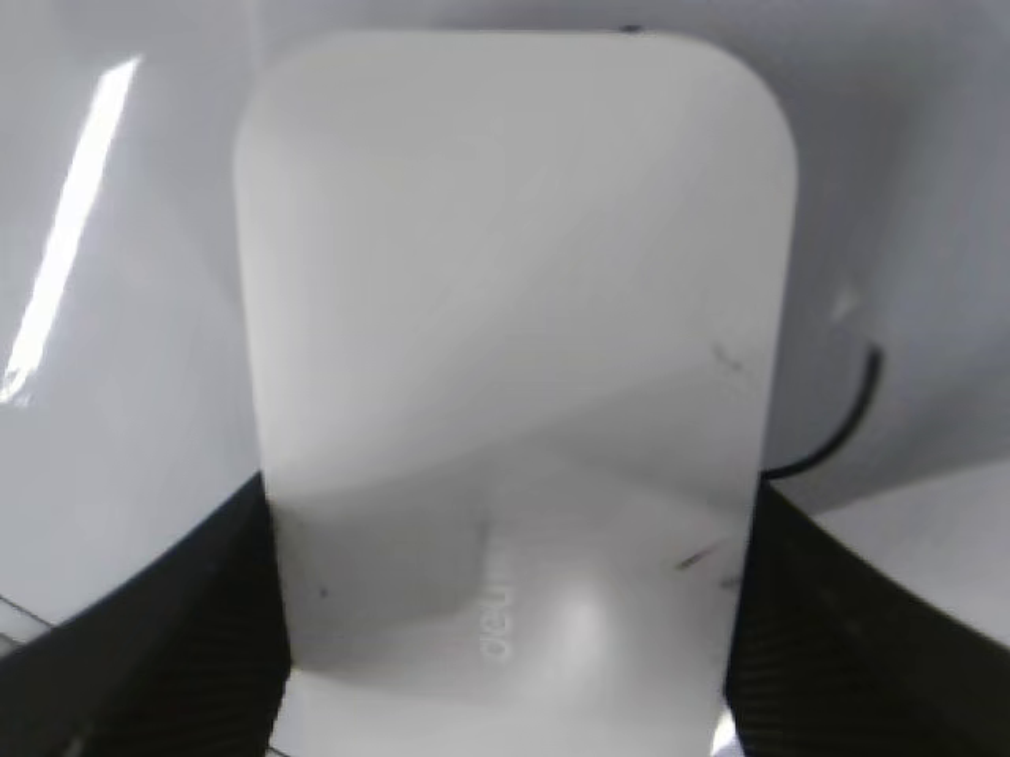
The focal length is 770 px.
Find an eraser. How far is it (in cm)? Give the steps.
Location: (512, 365)
Edge pixels: (254, 394), (769, 394)
Size in the image = 769 - 254 = 515 px
Real size ≈ 6.0 cm
Depth = focal length * real size / size in the image = 770 * 6.0 / 515 = 9.0 cm
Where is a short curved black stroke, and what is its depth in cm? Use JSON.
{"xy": [843, 434], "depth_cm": 12.0}
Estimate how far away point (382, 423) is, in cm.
9.3
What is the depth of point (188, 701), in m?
0.07
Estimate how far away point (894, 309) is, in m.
0.11
